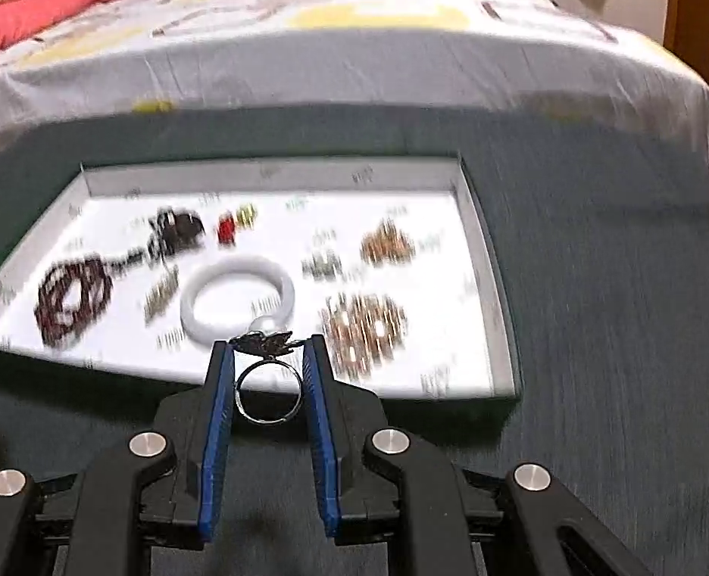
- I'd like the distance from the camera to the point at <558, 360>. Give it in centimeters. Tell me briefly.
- It's about 24.0 centimeters away.
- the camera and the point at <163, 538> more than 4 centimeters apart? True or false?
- true
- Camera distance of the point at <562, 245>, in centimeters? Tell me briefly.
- Close to 31.1 centimeters.
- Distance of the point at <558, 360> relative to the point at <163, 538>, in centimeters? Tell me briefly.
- About 22.7 centimeters apart.
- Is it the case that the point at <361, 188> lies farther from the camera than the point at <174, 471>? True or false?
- true
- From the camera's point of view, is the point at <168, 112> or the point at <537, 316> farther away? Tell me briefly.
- The point at <168, 112> is further away.
